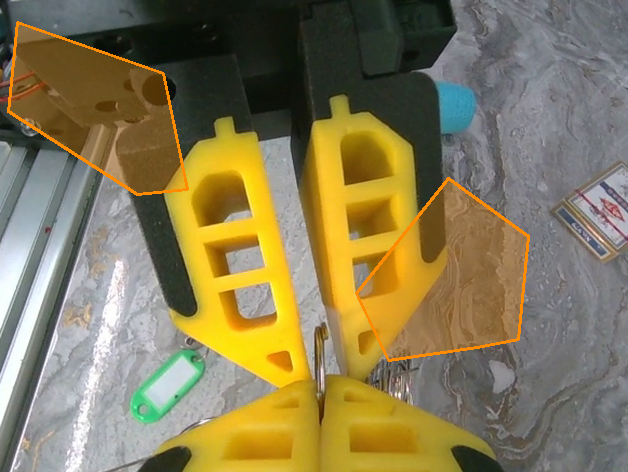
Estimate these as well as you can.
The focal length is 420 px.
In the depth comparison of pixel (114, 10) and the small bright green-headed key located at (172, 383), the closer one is pixel (114, 10).
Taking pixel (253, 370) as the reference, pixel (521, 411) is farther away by 0.183m.
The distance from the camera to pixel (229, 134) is 0.082m.
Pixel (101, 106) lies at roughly 0.097m from the camera.
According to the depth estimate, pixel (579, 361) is 0.297m from the camera.
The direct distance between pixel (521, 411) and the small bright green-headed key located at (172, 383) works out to 0.225m.
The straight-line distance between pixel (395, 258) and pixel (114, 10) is 0.073m.
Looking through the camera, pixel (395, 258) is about 0.093m away.
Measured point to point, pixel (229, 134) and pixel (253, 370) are 0.050m apart.
